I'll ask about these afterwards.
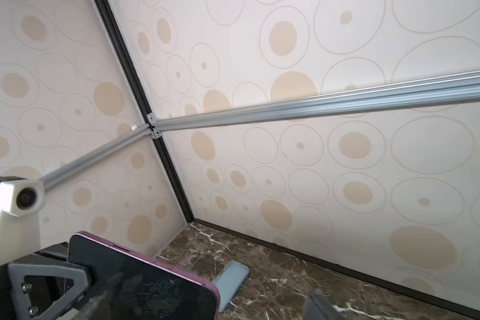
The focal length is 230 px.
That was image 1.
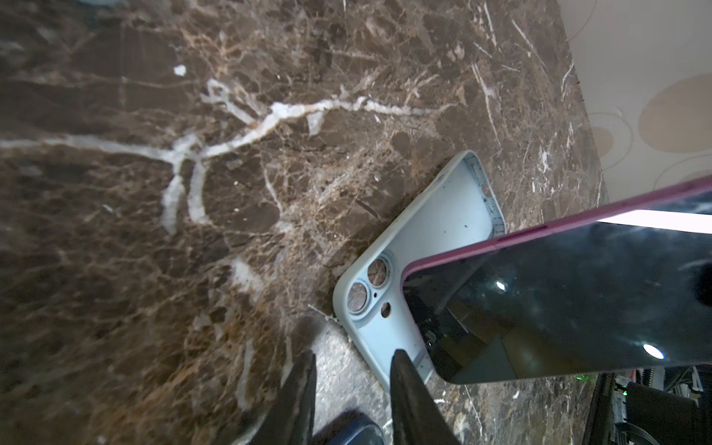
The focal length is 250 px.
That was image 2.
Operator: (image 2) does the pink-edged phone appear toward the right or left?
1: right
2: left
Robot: 1
